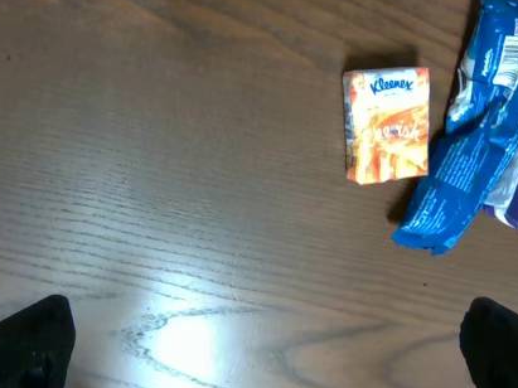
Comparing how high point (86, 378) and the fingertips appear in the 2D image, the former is lower.
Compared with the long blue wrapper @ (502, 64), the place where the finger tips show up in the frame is lower.
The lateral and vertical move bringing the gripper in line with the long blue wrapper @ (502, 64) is 6.2 inches to the right and 0.8 inches up.
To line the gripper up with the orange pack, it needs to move 3.0 inches to the right.
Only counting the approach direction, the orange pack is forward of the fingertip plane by 7.3 inches.
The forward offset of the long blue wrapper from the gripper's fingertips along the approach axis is 8.0 inches.
